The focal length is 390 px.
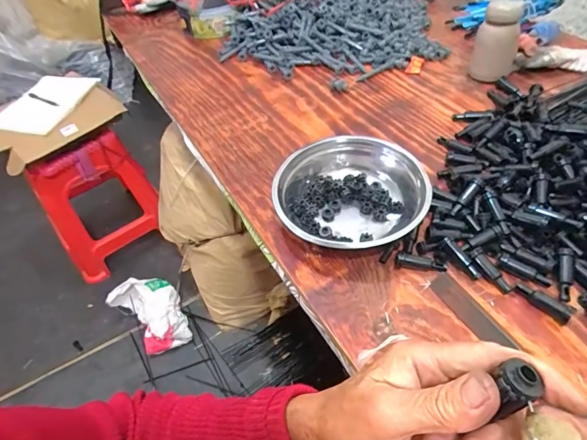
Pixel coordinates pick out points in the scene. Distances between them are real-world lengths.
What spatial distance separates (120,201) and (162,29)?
32.41 inches

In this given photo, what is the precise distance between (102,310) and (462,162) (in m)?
1.29

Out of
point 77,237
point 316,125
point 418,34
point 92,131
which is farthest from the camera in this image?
point 77,237

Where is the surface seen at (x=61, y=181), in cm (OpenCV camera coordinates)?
(-73.0, -12.0, 121.7)

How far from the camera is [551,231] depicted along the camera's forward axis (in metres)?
0.53

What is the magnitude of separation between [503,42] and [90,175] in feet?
3.94

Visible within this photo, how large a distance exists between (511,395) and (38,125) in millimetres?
1430

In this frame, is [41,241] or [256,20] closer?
[256,20]

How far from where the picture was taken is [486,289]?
1.666 feet

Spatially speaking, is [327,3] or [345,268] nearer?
[345,268]

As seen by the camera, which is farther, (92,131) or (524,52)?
(92,131)

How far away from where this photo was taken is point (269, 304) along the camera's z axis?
121.4cm

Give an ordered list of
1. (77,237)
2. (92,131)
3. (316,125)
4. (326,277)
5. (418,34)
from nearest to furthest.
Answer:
(326,277)
(316,125)
(418,34)
(92,131)
(77,237)

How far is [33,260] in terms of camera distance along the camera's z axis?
1499 mm

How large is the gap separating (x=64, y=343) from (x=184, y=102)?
0.99 m

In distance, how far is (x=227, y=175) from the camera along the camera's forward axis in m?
0.69

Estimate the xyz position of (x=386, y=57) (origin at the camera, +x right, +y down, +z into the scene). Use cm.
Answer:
(21.3, -37.4, 89.0)

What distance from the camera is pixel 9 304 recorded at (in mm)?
1433

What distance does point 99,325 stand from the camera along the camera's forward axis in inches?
53.06

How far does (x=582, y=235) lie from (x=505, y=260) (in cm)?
11.6

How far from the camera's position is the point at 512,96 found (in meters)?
0.78

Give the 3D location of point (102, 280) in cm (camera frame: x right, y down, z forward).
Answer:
(-73.1, 23.1, 147.9)

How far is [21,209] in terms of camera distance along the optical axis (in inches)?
63.38
